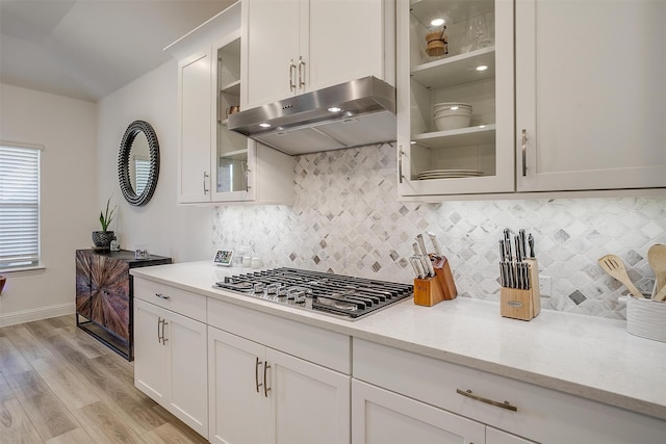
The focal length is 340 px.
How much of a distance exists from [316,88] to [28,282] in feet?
15.4

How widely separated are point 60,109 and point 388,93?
489 cm

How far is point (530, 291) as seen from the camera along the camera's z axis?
1.26 m

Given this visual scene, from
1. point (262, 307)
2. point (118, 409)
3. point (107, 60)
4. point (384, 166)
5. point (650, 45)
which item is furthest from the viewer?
point (107, 60)

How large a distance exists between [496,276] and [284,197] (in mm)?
1358

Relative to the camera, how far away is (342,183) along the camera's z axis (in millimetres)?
2076

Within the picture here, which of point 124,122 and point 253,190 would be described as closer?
point 253,190

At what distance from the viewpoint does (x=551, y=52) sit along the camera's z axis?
1143 mm

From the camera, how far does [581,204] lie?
1330 mm

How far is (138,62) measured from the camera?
3537mm

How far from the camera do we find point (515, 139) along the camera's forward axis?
3.97 feet

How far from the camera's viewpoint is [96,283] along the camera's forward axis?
3572 millimetres

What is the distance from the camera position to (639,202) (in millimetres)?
1227

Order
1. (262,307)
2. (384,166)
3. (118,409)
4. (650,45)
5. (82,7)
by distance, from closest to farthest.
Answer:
1. (650,45)
2. (262,307)
3. (384,166)
4. (118,409)
5. (82,7)

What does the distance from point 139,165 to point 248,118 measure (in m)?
2.58

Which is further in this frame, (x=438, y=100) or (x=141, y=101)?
(x=141, y=101)

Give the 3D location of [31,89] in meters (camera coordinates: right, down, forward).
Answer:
(-3.69, -1.62, 4.19)

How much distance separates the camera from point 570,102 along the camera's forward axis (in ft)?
3.65

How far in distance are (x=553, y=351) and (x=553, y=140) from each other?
67 cm

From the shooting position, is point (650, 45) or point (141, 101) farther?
point (141, 101)

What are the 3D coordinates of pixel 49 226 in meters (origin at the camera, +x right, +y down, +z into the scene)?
(-3.63, 0.05, 4.37)

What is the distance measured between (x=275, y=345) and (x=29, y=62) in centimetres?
440

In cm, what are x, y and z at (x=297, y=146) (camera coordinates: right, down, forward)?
(-22, -47, 211)
